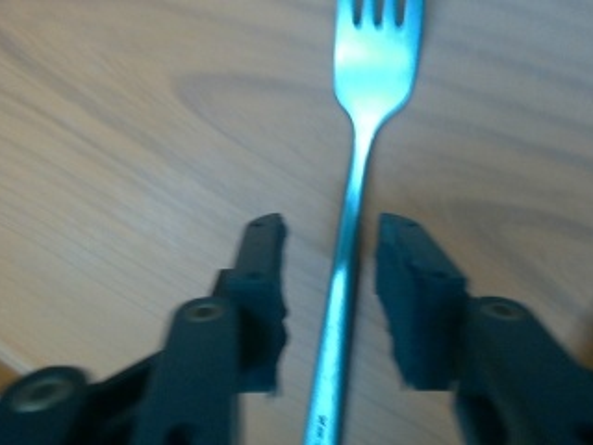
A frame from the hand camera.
The range from the camera to the fork @ (358, 186) is 12.2 cm.
The camera depth at the spot at (427, 381) is 7.7 cm.
Measured from the camera, the closer of the spot at (188, 295) and the spot at (408, 115) is the spot at (408, 115).
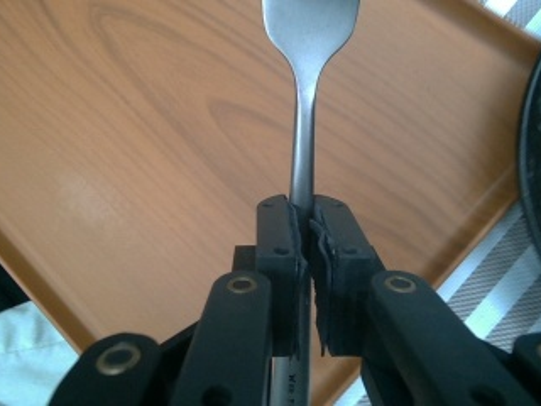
The range from the camera to the fork @ (303, 109) is 9.4 cm.
The camera depth at the spot at (196, 76) is 21.2 cm.
Measured from the camera, the closer of the spot at (516, 318) and the spot at (300, 367) is the spot at (300, 367).
